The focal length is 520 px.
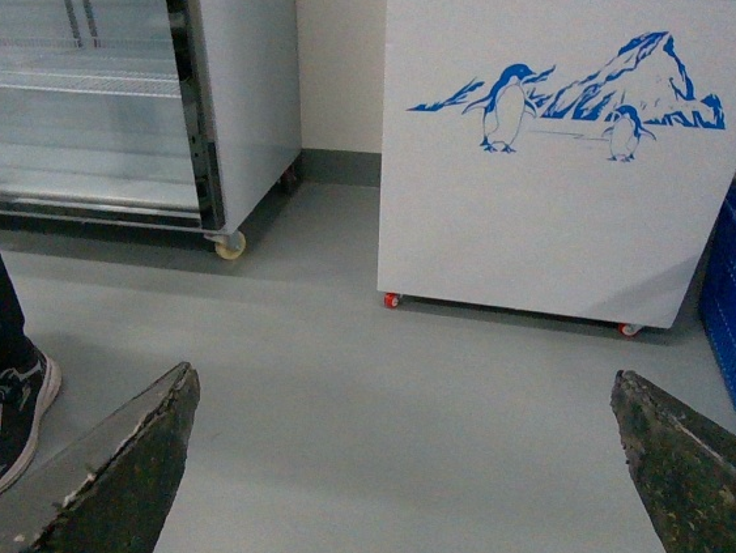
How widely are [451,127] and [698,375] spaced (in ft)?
1.830

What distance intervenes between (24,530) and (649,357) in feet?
3.094

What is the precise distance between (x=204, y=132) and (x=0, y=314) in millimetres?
446

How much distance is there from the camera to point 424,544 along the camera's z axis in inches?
25.92

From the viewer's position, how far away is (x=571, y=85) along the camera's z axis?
2.401 feet

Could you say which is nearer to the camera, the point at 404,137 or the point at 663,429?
the point at 663,429

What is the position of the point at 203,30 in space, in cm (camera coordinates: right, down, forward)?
(-27.6, -41.2, 86.3)

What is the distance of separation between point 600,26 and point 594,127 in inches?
5.25

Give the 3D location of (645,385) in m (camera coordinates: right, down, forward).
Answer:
(0.048, 0.019, 0.091)

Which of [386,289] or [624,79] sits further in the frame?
[386,289]

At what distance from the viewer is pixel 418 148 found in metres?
0.827

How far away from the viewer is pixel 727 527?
0.074 meters

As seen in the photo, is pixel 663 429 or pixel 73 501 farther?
pixel 663 429

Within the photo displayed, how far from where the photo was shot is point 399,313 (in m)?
0.968

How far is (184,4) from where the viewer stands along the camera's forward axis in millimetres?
834

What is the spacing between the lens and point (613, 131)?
0.750 metres

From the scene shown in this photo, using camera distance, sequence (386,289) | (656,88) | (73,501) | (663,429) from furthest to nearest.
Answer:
(386,289)
(656,88)
(663,429)
(73,501)

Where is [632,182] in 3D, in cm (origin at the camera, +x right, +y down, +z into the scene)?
(39.4, -14.1, 78.3)

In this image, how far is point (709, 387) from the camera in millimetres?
828

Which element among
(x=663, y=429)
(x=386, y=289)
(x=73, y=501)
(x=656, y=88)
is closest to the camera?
(x=73, y=501)

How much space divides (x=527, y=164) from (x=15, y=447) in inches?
35.88

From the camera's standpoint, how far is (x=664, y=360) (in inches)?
33.41

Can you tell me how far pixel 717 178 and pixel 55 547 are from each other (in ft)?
2.954
